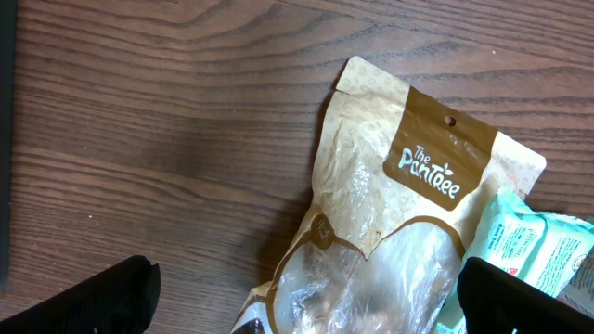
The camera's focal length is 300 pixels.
- forward distance from the jaw tips along the approach axis to the tan Pantree snack bag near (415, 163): 9.4 cm
- forward gap from the fingertips along the approach axis to the teal wipes pack: 7.3 cm
- the tan Pantree snack bag offset from gripper (L/R): right by 7.2 cm
